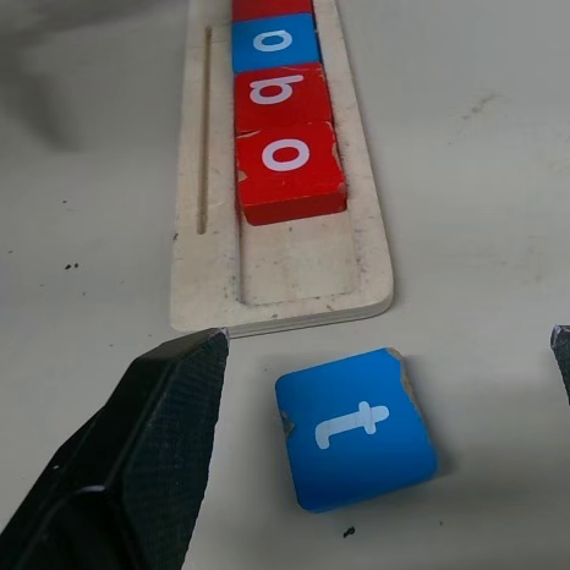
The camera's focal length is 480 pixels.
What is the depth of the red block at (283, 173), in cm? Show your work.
Actual size ≈ 3.1 cm
Opposite edges: (237, 181), (339, 164)
Apparent size = √((339 − 237)² + (181 − 164)²) = 103 px
Distance from the camera = focal length × actual size ÷ apparent size = 480 × 3.1 ÷ 103 = 14.4 cm
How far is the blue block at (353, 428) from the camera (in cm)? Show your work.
Actual size ≈ 3.1 cm
Opposite edges: (336, 362), (372, 497)
Apparent size = √((372 − 336)² + (497 − 362)²) = 140 px
Distance from the camera = focal length × actual size ÷ apparent size = 480 × 3.1 ÷ 140 = 10.6 cm
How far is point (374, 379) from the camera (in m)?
0.112
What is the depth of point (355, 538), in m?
0.104
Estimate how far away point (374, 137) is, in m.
0.163
